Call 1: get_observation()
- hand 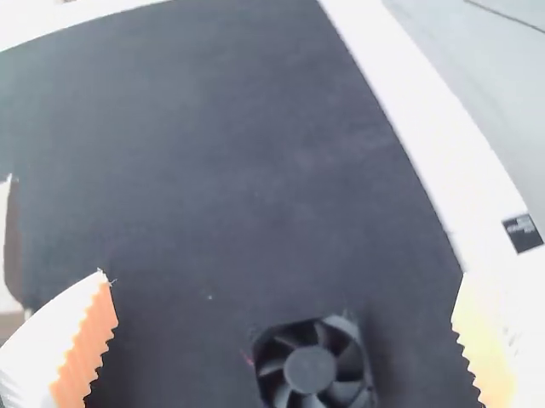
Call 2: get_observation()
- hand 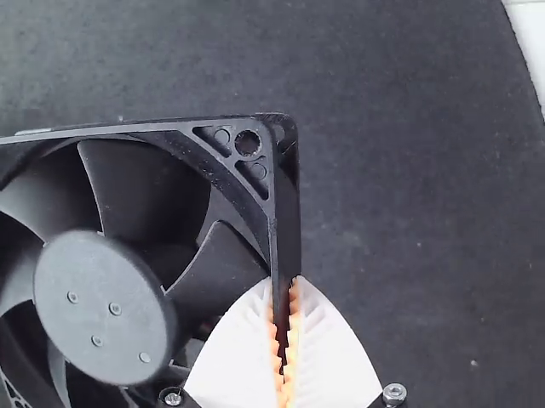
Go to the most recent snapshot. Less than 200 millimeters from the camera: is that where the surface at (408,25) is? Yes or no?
no

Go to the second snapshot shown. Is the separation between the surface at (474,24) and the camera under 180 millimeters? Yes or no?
no

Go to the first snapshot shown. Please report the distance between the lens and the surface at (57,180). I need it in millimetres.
536

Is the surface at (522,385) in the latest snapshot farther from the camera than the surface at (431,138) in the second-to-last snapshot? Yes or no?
no

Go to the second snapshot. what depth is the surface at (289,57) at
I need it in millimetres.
250

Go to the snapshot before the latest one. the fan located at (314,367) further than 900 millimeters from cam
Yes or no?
no

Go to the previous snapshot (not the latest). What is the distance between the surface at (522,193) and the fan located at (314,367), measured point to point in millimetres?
340

